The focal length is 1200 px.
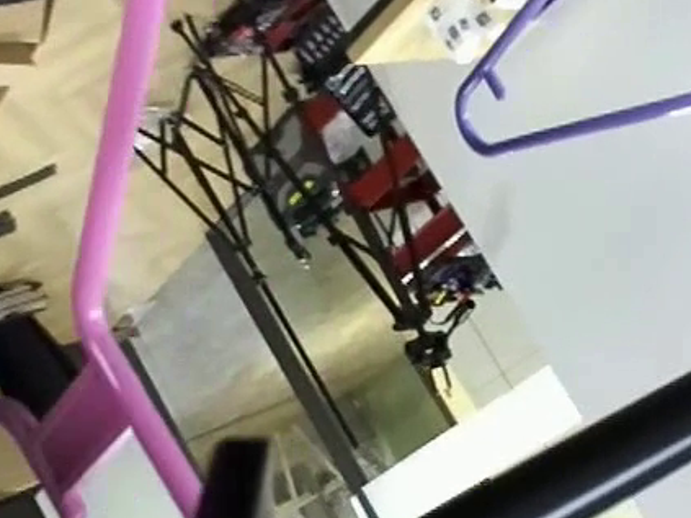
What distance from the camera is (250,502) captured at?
0.446 ft

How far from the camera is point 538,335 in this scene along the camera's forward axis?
2622mm

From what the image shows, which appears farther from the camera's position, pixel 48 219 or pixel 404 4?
pixel 48 219

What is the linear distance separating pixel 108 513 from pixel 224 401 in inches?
29.04

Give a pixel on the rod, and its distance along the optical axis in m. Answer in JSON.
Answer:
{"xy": [664, 445], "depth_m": 0.314}

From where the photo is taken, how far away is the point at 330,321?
169.67 inches

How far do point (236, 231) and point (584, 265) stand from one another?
5.602 ft

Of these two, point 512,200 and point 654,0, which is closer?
point 654,0

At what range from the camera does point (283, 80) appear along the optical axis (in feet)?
12.124

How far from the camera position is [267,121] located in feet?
12.188

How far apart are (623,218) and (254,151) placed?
5.046 ft

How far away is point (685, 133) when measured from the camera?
2314 mm

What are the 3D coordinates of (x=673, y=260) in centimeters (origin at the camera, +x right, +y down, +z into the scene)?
(65.2, 0.5, 237.3)

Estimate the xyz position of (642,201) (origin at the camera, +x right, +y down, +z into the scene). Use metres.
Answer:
(0.593, -0.112, 2.394)

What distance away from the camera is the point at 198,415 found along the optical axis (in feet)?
17.259

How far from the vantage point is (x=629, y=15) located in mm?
2346

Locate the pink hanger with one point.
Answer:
(84, 424)

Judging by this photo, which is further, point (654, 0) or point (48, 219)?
point (48, 219)

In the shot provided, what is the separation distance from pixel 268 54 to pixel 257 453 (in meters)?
3.513
